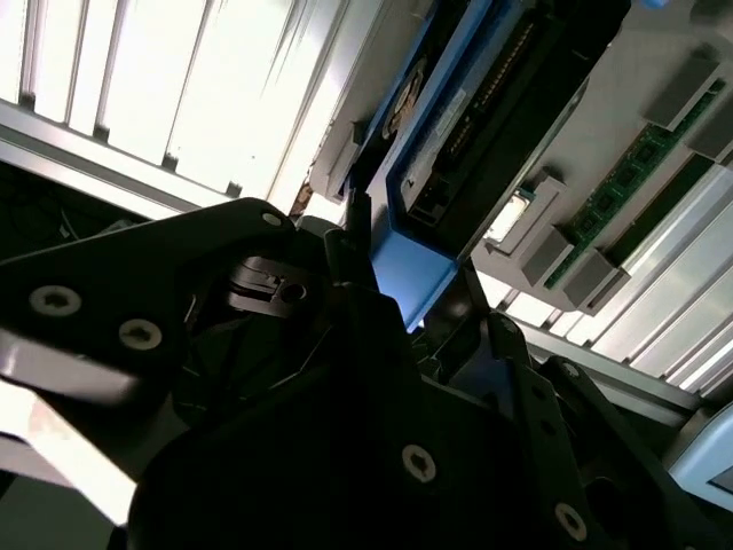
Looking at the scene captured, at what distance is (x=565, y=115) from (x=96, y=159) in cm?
26.2

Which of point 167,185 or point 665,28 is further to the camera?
point 167,185

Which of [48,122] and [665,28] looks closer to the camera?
[665,28]

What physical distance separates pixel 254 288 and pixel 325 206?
18.1 centimetres

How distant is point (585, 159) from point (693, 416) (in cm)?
25.8

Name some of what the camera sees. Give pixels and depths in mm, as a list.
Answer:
- disk [457,138]: 111 mm

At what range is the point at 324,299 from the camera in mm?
107

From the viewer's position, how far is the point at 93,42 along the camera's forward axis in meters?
0.235

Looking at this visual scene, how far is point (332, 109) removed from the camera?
25.3 centimetres

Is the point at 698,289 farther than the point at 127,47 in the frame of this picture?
Yes

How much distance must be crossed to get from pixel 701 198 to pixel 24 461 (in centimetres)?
35.0

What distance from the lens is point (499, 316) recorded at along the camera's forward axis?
0.410 ft

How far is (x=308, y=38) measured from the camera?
235mm

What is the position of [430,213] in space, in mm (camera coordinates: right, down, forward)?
(17, -15, 118)

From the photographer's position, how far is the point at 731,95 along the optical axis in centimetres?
24.1

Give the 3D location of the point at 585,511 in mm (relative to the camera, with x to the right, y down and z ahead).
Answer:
(35, 38, 71)

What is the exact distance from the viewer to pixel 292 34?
0.234 m

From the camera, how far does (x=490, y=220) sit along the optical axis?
0.119m
